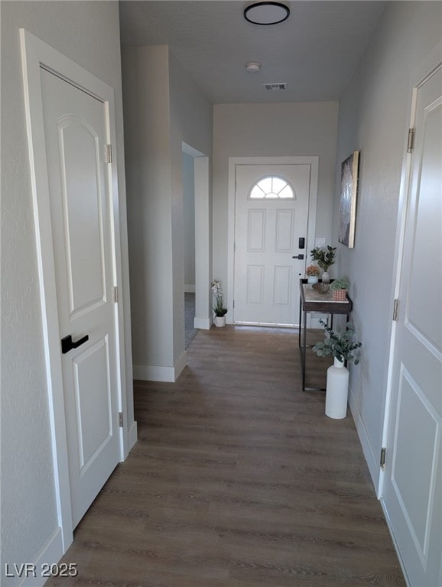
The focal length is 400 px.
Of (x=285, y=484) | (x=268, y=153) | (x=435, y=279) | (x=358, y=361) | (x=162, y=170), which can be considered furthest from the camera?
(x=268, y=153)

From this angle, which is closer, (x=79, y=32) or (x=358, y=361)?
(x=79, y=32)

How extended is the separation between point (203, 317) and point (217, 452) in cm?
265

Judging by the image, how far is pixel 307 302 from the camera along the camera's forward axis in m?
3.26

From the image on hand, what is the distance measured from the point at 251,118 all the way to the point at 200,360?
293cm

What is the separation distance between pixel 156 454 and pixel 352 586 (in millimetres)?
1311

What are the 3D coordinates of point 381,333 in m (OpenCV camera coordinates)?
(0.88, 0.22, 2.20)

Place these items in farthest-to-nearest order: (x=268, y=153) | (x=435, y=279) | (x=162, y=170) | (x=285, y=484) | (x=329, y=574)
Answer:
1. (x=268, y=153)
2. (x=162, y=170)
3. (x=285, y=484)
4. (x=329, y=574)
5. (x=435, y=279)

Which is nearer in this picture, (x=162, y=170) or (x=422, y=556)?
(x=422, y=556)

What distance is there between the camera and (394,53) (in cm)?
215

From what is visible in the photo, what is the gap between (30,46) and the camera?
4.66ft

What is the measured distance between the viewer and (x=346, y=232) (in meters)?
3.38

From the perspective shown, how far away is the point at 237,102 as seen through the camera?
15.5 ft

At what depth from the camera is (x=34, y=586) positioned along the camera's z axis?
1577 millimetres

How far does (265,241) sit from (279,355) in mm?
1559

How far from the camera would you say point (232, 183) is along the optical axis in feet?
16.4

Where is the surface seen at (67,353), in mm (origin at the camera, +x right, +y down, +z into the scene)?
(-682, 267, 1780)

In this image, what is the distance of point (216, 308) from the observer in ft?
17.1

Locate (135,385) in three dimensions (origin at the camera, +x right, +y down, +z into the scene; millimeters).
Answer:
(-744, 804, 3494)

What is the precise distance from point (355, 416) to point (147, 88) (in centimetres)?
296

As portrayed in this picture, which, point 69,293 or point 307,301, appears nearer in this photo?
point 69,293

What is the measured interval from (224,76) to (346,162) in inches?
54.5

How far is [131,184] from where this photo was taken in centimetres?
331
